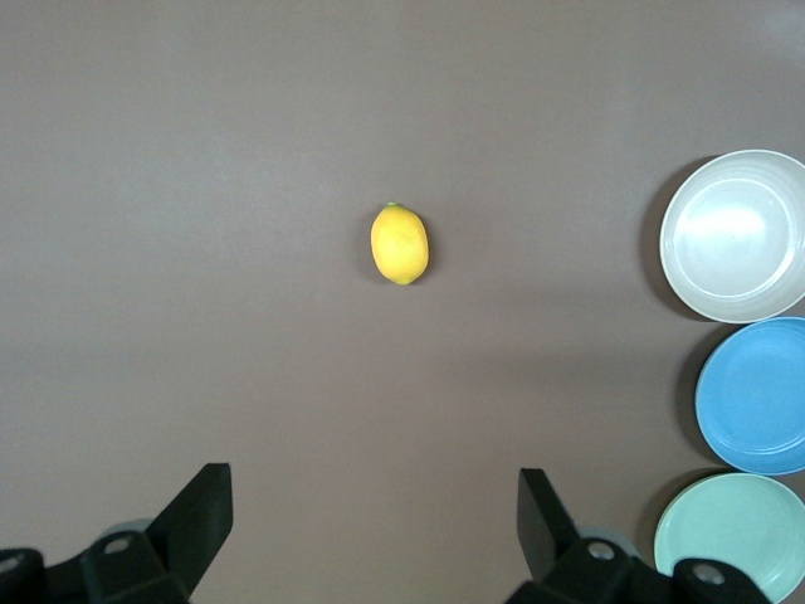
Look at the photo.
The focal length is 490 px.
**Give me the longest visible dimension of the lemon. Answer in m. Leave out the unit.**
0.086

**how far is the lemon located at (x=398, y=229) from the mint green plate located at (x=742, y=521) in real life
Answer in m. Leave out the unit.**
0.566

**Which is further into the scene, the mint green plate or the lemon?**
mint green plate

**Looking at the lemon, how wide is it? Answer in m. Leave out the unit.**
0.060

